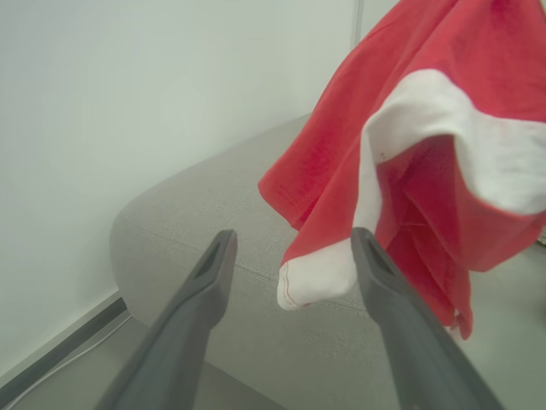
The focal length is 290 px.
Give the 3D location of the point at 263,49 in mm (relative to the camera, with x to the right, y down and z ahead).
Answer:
(-31, -514, 962)

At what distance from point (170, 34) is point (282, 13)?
47.5cm

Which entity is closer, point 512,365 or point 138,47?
point 512,365

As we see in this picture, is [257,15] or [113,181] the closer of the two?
[113,181]

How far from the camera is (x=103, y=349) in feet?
2.26

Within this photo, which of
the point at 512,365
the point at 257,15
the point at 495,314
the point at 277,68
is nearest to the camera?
the point at 512,365

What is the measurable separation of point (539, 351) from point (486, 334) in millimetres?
100

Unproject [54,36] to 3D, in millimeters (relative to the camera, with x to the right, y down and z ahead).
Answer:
(-372, -287, 508)

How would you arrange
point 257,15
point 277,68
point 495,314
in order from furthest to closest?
point 277,68 > point 257,15 > point 495,314

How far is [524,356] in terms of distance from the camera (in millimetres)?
506

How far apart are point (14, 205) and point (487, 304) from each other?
100.9 centimetres

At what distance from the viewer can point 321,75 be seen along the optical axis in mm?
1271

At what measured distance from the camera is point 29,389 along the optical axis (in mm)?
596

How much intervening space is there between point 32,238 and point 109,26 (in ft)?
1.41

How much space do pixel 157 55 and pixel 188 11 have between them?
13.4cm

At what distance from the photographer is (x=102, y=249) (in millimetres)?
699

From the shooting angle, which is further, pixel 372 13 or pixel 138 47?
pixel 372 13

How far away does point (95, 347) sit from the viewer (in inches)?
27.38

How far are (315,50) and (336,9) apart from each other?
0.534ft

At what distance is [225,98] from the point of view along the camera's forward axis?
0.90 metres

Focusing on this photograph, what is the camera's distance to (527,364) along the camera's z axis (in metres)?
0.49

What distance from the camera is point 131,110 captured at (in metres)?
0.67

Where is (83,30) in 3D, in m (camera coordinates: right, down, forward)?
(-0.341, -0.315, 0.541)
